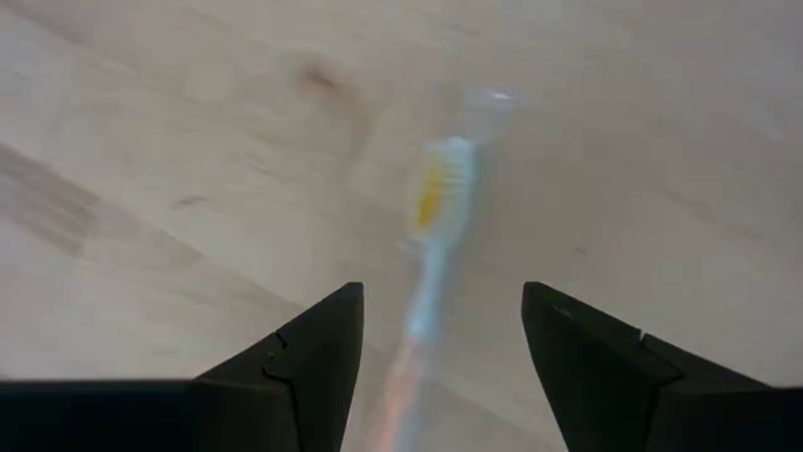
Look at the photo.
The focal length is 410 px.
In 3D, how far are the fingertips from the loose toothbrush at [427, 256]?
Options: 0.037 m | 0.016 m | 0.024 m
0.037 m
